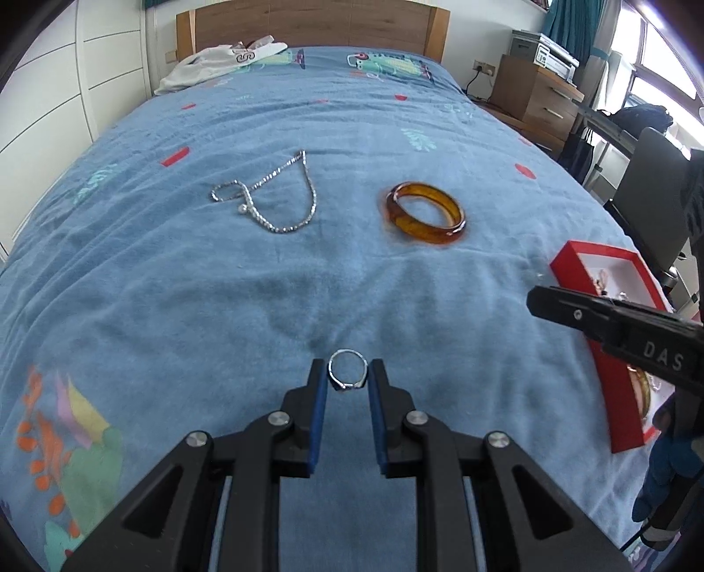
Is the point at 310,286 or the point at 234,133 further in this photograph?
the point at 234,133

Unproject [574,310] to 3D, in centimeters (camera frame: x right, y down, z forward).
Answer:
(11.8, 0.7, 10.5)

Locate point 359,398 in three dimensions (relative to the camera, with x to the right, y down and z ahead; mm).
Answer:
(6, 55, 139)

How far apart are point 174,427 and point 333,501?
0.095 m

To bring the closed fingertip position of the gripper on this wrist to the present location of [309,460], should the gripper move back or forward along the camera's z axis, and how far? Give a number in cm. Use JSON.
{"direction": "back", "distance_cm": 6.7}

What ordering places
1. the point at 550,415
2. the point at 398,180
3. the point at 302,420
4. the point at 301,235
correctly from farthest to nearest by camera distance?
the point at 398,180, the point at 301,235, the point at 550,415, the point at 302,420

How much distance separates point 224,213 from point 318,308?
125 mm

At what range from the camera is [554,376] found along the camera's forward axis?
14.4 centimetres

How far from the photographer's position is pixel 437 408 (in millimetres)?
137

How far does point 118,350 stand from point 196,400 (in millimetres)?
74

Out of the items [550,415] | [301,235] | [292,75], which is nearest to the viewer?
[550,415]

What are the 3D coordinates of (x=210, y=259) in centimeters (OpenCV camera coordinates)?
(-10.1, -2.7, 17.8)

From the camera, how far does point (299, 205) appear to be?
0.218 metres

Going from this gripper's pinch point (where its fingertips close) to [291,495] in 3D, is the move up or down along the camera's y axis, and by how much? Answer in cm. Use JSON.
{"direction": "down", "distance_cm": 6.5}

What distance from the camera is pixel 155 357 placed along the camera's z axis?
13.5 cm

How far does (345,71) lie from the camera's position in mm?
765

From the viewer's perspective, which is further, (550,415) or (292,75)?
(292,75)

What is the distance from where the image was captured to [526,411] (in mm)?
134

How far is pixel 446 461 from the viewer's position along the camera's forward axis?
55 mm

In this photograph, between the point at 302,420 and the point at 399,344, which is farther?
the point at 399,344

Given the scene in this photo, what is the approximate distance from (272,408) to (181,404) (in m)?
0.055

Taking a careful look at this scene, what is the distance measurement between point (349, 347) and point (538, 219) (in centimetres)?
28.7

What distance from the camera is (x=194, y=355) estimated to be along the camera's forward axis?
141mm

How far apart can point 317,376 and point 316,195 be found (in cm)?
17.5

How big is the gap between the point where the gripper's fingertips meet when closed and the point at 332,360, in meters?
0.009

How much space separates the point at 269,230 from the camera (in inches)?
7.83

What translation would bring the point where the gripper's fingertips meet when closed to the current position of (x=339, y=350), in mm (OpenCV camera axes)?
(-4, -7, 8)
